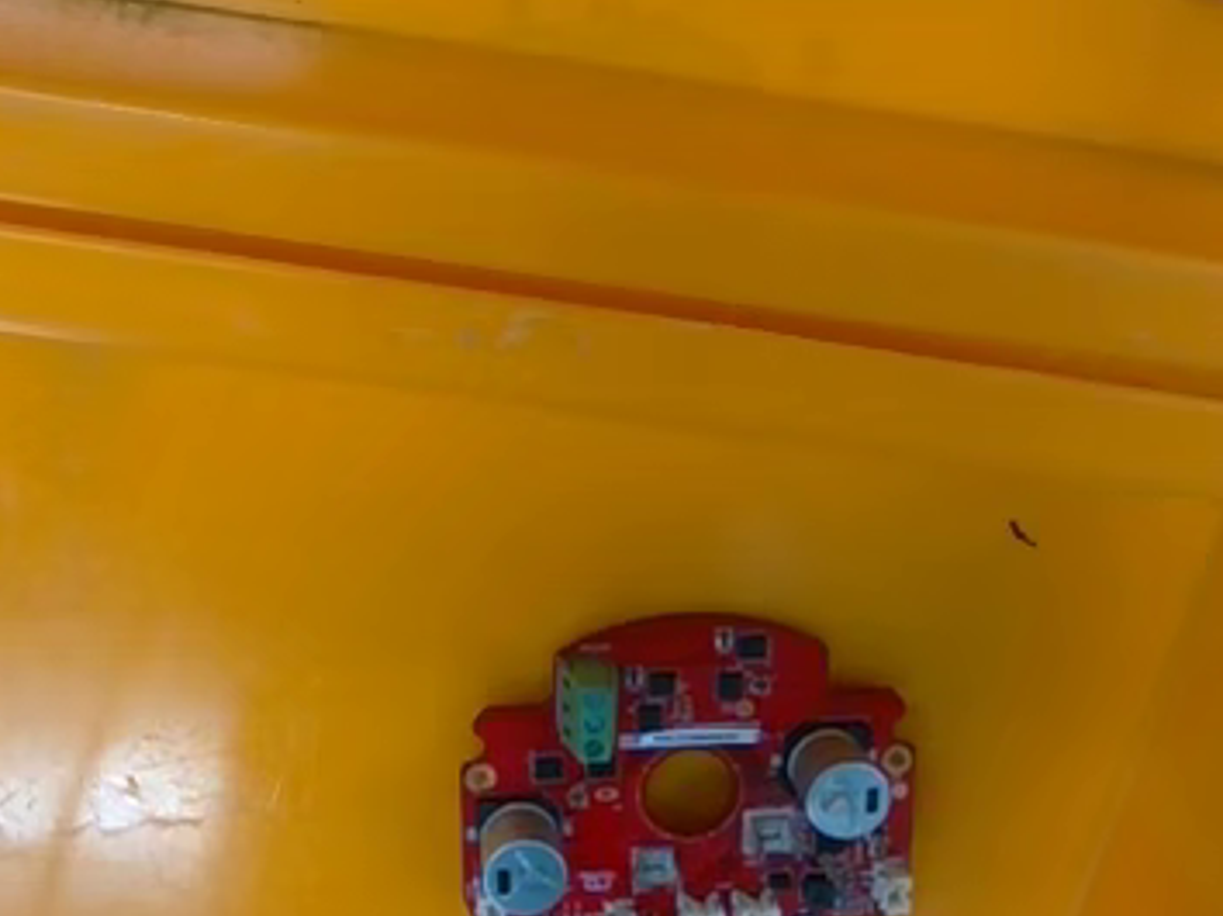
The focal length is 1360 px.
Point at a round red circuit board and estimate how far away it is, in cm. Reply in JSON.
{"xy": [668, 810], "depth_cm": 27.6}
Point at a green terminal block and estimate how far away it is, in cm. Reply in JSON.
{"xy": [589, 703], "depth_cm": 26.1}
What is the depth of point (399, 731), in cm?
27.4
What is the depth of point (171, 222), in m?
0.17
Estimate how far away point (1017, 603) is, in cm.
26.8
